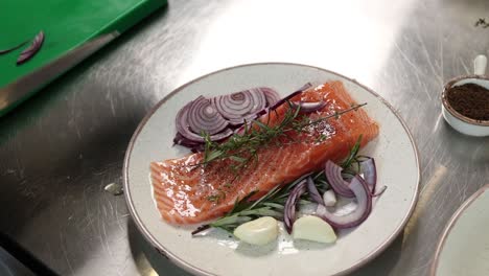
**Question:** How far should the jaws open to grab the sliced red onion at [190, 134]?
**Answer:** 4.7 centimeters

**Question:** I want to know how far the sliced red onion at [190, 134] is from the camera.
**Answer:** 69.4 centimeters

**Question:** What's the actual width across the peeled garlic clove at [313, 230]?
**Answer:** 1.9 centimeters

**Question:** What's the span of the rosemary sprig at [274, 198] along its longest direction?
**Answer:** 15.3 centimeters

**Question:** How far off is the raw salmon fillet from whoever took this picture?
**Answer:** 65.8 centimeters

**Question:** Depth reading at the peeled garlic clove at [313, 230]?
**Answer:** 60.7 centimeters

